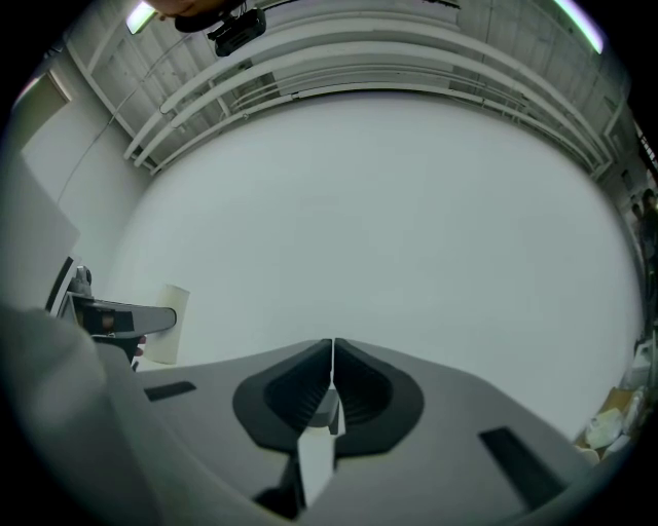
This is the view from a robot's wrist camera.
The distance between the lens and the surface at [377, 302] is two hundred thirty-eight millimetres.
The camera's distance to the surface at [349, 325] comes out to two hundred thirty-four millimetres.
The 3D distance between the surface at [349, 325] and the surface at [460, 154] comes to five hundred seventy-four millimetres.
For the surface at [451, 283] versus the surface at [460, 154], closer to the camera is the surface at [451, 283].
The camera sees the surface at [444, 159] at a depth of three hundred thirty-one millimetres.
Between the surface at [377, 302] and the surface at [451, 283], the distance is one hundred thirty-four millimetres.
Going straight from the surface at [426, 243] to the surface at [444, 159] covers three hundred five millimetres.
